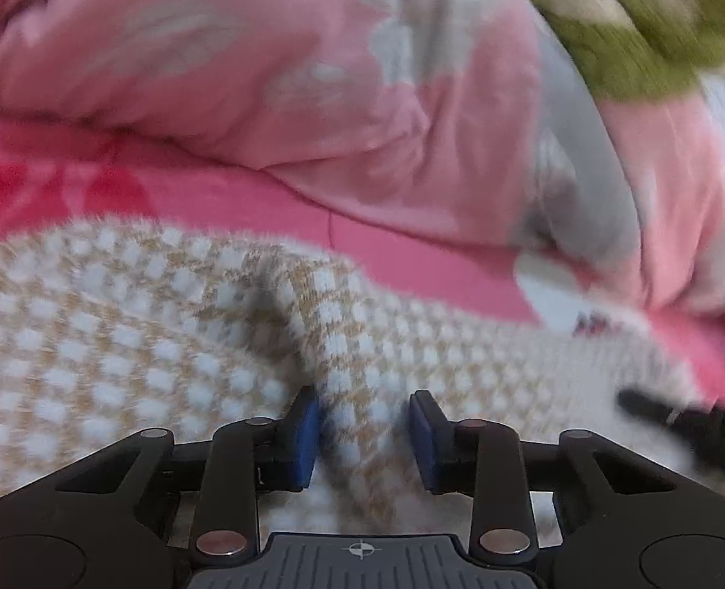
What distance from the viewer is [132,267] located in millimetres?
144

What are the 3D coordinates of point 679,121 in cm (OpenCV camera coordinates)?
(24.5, -13.3, 29.4)

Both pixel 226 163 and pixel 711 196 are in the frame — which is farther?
pixel 711 196

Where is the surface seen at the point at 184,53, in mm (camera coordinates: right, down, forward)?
(-78, -106, 182)

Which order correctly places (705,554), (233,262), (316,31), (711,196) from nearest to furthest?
(705,554) < (233,262) < (316,31) < (711,196)

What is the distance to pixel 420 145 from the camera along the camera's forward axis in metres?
0.264

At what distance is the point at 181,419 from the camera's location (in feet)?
0.380

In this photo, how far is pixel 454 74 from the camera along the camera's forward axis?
0.245 meters

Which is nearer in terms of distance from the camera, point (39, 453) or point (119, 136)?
point (39, 453)

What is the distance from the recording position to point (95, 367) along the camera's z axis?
0.359ft

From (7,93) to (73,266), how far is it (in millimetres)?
127

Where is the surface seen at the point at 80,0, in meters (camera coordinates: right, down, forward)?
(-0.122, -0.126, 0.151)

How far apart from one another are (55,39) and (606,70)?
319 mm

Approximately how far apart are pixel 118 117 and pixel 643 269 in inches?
16.59

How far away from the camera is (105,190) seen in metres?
0.195

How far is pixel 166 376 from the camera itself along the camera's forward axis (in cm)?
12.1

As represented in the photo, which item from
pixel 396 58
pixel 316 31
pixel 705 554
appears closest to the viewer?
pixel 705 554

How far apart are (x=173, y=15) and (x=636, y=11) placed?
27.6cm

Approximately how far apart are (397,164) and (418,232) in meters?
0.050

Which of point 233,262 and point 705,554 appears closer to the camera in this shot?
point 705,554

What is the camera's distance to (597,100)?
28.5 centimetres

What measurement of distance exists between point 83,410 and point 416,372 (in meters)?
0.099

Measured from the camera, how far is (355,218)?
27.7 centimetres
